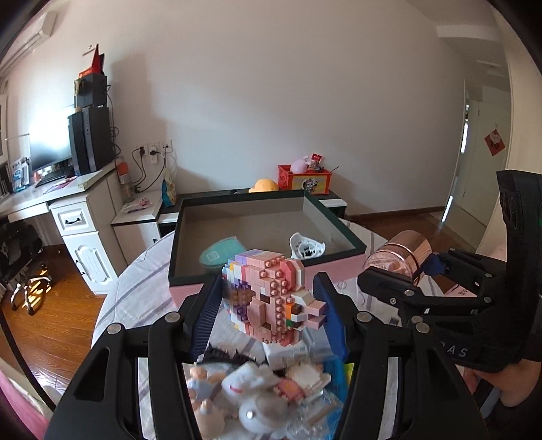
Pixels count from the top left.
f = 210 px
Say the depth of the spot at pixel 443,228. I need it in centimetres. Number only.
200.4
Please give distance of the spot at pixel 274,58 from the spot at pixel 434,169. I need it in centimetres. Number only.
228.0
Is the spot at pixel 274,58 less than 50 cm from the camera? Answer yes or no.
No.
